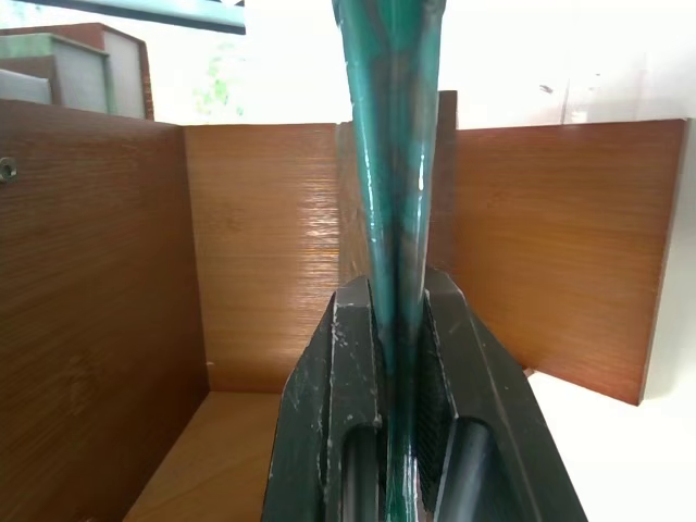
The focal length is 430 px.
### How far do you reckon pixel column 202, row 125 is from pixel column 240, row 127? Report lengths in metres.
0.022 m.

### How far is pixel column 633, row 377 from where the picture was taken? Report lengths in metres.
0.241 m.

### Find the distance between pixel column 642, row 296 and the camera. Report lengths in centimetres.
22.7 cm.

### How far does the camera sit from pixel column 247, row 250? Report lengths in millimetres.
254 mm.

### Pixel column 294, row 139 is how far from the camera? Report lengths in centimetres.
23.5 cm.

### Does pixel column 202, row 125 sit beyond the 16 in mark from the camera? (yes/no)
No.

